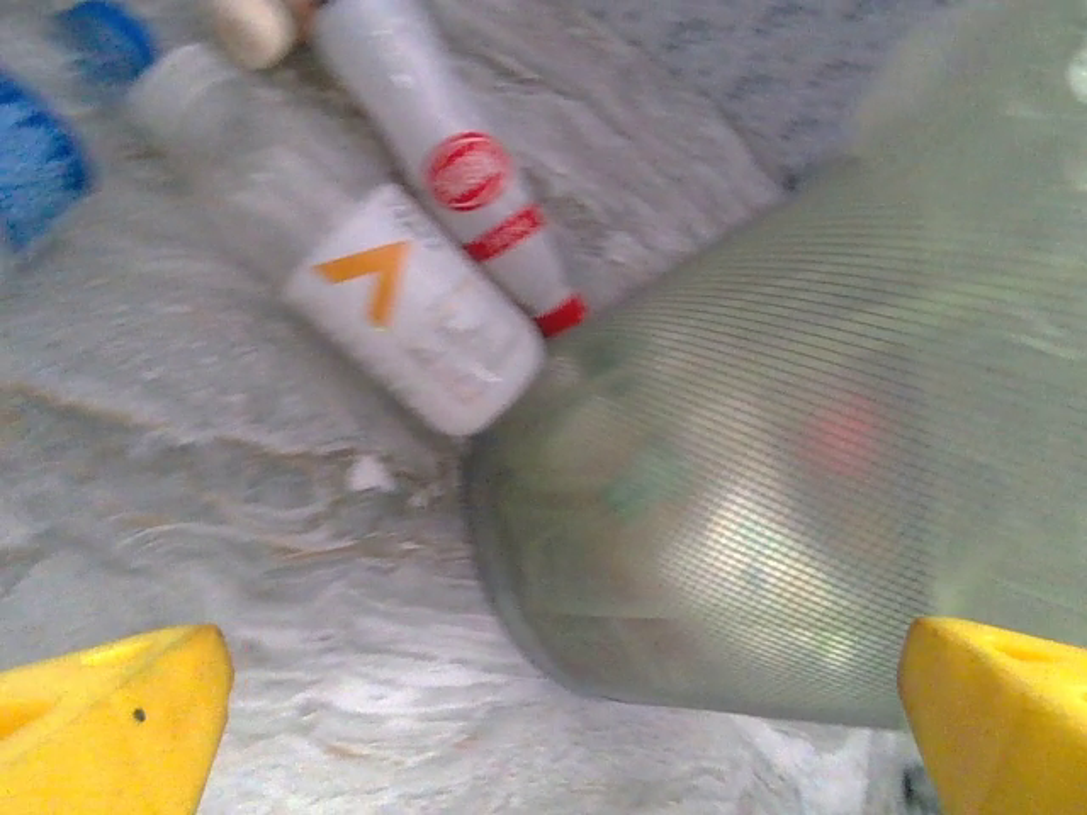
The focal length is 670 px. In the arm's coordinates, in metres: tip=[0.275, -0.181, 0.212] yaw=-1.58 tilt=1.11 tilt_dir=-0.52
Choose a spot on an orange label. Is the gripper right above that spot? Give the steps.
Orange label: at (382, 262)
Where the gripper would land: (151, 697)
Gap right in the picture: about 0.028 m
Gap up in the picture: about 0.158 m
Picture right, in the arm's axes = (cos(yaw), sin(yaw)) = (cos(-1.58), sin(-1.58)) = (-0.009, -1.000)
Picture up, in the arm's axes = (-sin(yaw), cos(yaw)) = (1.000, -0.009)
Move = gap right * picture right + gap up * picture up = 0.028 * (-0.009, -1.000) + 0.158 * (1.000, -0.009) = (0.158, -0.029) m
Goal = tip + move = (0.275, -0.181) + (0.158, -0.029) = (0.433, -0.210) m
Length of the move = sqrt(0.158^2 + (-0.029)^2) = 0.161 m
Lined up (within 0.02 m)? 0.161 >= 0.02, so no
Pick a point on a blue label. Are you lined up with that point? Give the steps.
Blue label: at (46, 177)
Where the gripper would land: (151, 697)
Gap right in the picture: about -0.078 m
Gap up in the picture: about 0.141 m
Picture right, in the arm's axes = (cos(yaw), sin(yaw)) = (cos(-1.58), sin(-1.58)) = (-0.009, -1.000)
Picture up, in the arm's axes = (-sin(yaw), cos(yaw)) = (1.000, -0.009)
Move = gap right * picture right + gap up * picture up = -0.078 * (-0.009, -1.000) + 0.141 * (1.000, -0.009) = (0.142, 0.077) m
Goal = tip + move = (0.275, -0.181) + (0.142, 0.077) = (0.417, -0.104) m
Length of the move = sqrt(0.142^2 + 0.077^2) = 0.162 m
Lined up (within 0.02 m)? 0.162 >= 0.02, so no
